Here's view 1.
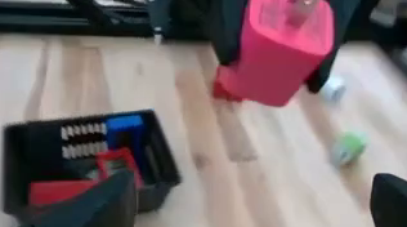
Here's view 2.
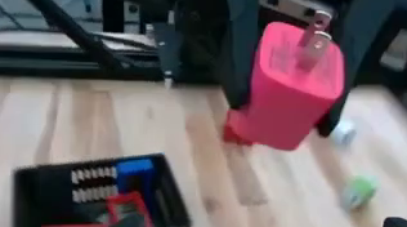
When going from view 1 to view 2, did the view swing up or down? up
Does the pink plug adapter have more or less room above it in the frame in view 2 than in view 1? more
